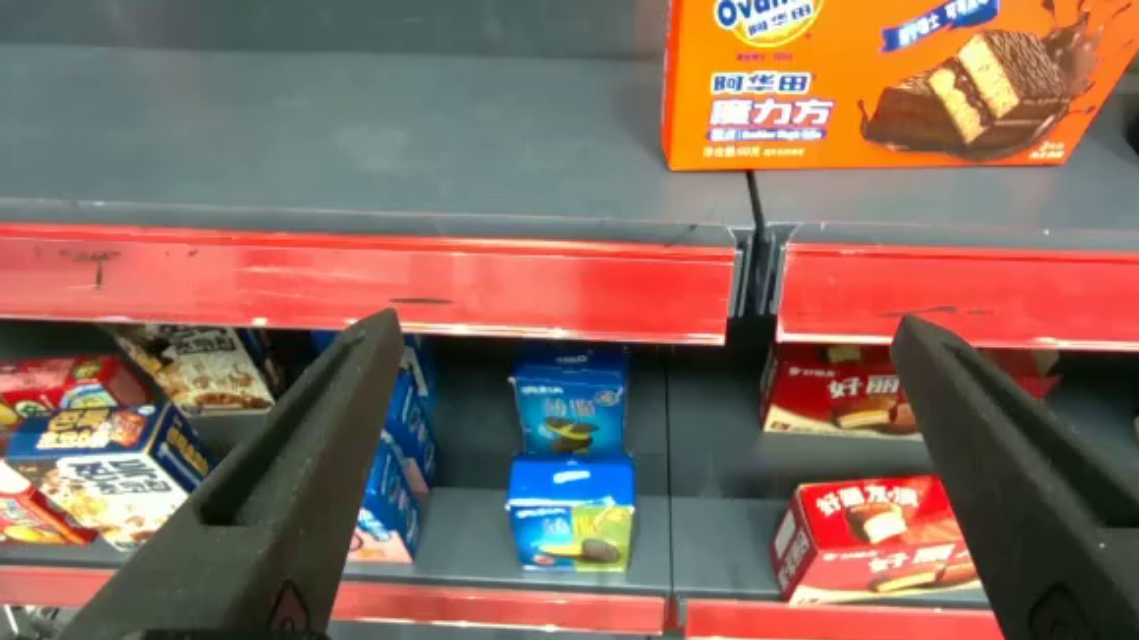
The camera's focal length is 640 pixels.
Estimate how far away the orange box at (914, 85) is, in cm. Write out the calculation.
Actual size ≈ 18.2 cm
Edges: (664, 85), (1114, 85)
Size in pixels = 1114 - 664 = 450 px
Depth = focal length × actual size / size in pixels = 640 × 18.2 / 450 = 25.9 cm
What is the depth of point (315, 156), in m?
0.29
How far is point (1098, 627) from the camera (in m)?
0.07
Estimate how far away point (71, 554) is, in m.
0.60
